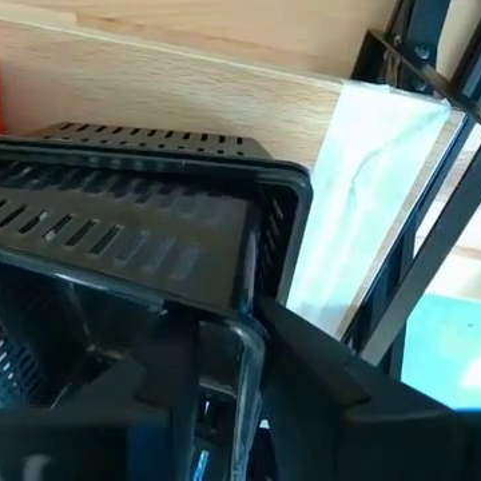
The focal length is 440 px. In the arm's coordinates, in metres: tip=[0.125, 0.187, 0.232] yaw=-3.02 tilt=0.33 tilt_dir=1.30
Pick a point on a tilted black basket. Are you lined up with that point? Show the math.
Tilted black basket: pixel (96, 254)
Where the gripper would land: (246, 139)
Offset right in the picture ≈ -0.032 m
Offset up in the picture ≈ 0.017 m, after correcting for the viewing angle (in raw pixels, the point is below the landing spot)
Picture right, in the arm's axes = (cos(yaw), sin(yaw)) = (cos(-3.02), sin(-3.02)) = (-0.993, -0.121)
Picture up, in the arm's axes = (-sin(yaw), cos(yaw)) = (0.121, -0.993)
Move = offset right × picture right + offset up × picture up = -0.032 × (-0.993, -0.121) + 0.017 × (0.121, -0.993) = (0.034, -0.013) m
Target = tip + move = (0.125, 0.187) + (0.034, -0.013) = (0.159, 0.174) m
Length of the move = √(0.034² + (-0.013)²) = 0.036 m
Lined up (within 0.02 m)? 0.036 ≥ 0.02, so no
